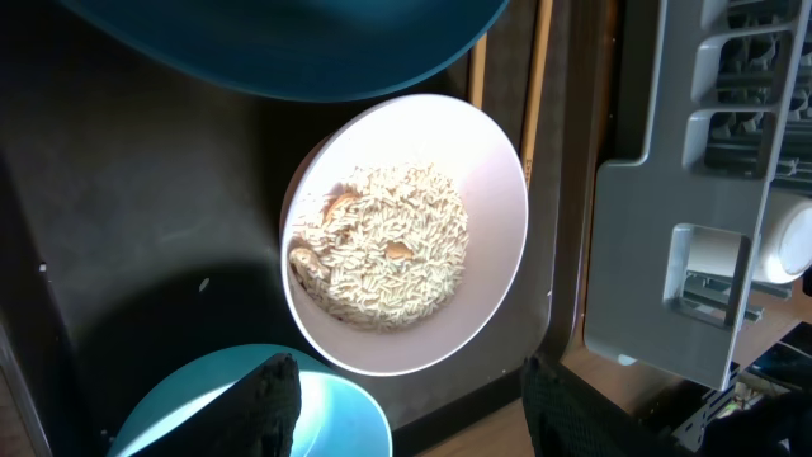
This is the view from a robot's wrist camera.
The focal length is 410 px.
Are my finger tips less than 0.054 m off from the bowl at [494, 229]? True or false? false
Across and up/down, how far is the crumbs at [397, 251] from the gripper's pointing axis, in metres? left: 0.005 m and down: 0.028 m
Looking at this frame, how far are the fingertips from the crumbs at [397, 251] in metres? ~0.112 m
